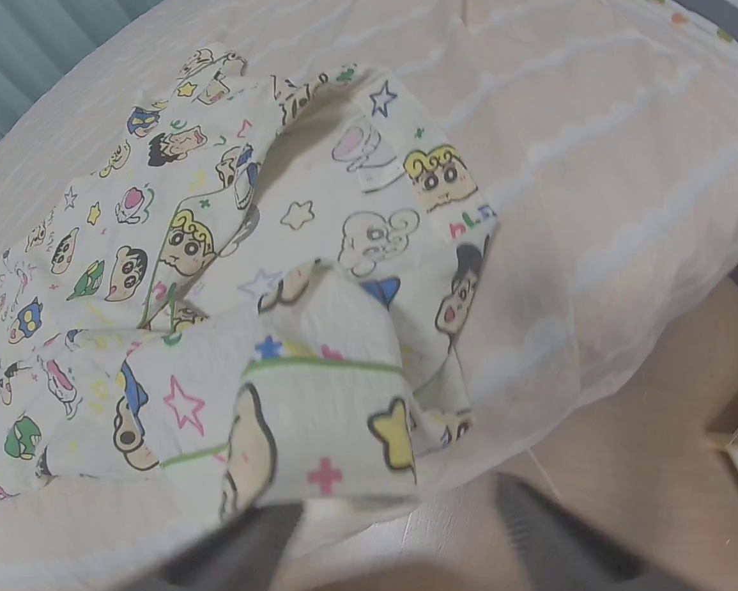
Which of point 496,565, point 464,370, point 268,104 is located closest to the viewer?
point 464,370

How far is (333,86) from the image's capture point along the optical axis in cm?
20.7

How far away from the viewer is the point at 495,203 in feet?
0.57

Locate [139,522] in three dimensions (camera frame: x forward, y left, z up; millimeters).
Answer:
(153, 143, -135)

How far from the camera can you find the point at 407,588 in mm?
435

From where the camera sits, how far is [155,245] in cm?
22.9

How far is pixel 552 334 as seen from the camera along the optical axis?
15.0cm

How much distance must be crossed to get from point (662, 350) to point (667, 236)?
503mm

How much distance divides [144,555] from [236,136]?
31.6cm

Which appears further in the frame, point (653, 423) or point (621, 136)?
point (653, 423)

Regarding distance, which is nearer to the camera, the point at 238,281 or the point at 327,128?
the point at 238,281

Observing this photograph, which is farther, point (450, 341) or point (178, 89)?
point (178, 89)

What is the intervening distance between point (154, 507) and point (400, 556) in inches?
18.57

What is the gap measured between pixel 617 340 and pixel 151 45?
0.84 metres

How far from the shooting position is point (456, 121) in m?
0.21

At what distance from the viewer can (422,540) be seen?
46.1 centimetres

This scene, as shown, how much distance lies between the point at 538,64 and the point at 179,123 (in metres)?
0.32

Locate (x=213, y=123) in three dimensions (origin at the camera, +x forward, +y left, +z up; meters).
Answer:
(0.264, 0.139, 0.153)

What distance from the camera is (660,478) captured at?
397mm

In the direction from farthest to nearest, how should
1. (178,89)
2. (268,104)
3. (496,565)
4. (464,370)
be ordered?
(496,565)
(178,89)
(268,104)
(464,370)

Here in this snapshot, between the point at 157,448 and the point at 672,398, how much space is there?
0.73 metres

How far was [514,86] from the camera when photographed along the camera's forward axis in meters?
0.22

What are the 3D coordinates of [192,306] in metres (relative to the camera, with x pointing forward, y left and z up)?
(0.199, 0.113, -0.006)
